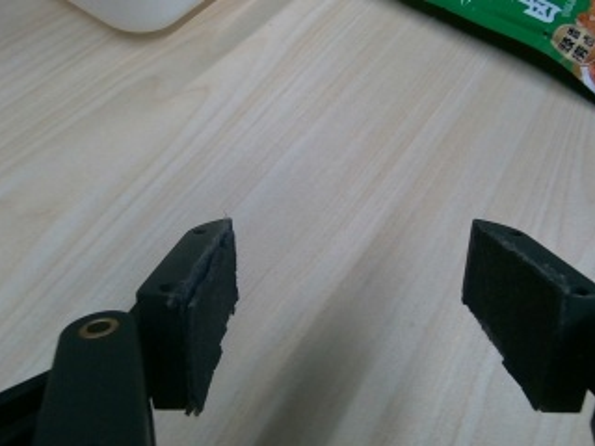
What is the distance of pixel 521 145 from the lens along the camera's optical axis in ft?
0.601

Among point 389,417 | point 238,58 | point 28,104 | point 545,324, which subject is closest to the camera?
point 545,324

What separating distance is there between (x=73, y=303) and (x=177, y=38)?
0.131 meters

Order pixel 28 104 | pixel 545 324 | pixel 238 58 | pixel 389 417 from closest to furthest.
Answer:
pixel 545 324, pixel 389 417, pixel 28 104, pixel 238 58

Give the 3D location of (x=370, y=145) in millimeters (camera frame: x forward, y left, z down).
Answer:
(175, -32, -34)

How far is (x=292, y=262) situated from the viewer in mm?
148

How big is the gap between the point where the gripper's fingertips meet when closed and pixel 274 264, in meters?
0.042

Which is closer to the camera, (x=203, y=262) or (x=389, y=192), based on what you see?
(x=203, y=262)

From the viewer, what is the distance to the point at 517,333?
7.8 centimetres

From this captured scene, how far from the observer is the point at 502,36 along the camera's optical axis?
8.61 inches

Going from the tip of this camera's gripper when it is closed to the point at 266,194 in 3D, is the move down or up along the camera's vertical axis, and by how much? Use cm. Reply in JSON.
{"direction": "up", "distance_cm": 1.9}

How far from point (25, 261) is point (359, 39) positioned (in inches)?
6.97

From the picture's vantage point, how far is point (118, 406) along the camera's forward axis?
5.1cm

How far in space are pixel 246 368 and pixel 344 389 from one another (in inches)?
1.28

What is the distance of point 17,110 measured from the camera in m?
0.169

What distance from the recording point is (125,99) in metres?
0.176

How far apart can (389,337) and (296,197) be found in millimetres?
63

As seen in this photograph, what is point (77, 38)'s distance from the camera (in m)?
0.190

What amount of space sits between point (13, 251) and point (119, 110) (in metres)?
0.069

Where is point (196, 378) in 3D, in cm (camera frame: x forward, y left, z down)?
(7.1, 1.8, 2.7)

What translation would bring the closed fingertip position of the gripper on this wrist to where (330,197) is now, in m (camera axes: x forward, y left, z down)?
(0.049, 0.002, -0.018)

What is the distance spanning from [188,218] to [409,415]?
4.05 inches

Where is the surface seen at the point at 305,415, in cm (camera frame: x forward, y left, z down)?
(12.6, -0.3, 6.0)

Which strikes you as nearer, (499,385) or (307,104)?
(499,385)

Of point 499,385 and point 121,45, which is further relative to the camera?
point 121,45

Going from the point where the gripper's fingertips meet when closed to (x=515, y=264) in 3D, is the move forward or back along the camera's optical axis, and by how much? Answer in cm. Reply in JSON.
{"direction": "back", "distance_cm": 3.3}

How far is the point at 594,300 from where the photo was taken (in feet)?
0.213
